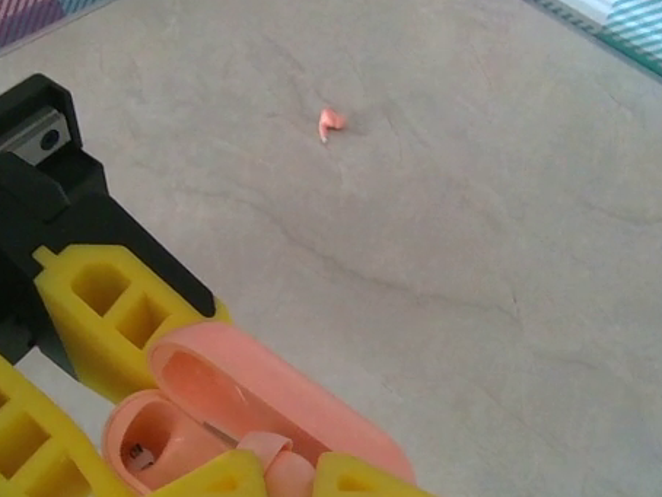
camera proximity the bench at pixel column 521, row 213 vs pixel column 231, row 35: the bench at pixel column 521, row 213
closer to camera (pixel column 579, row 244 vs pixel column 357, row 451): pixel column 357, row 451
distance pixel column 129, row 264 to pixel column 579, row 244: 15.6 inches
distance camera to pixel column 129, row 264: 4.7 inches
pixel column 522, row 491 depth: 13.7 inches
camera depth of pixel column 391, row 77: 21.4 inches
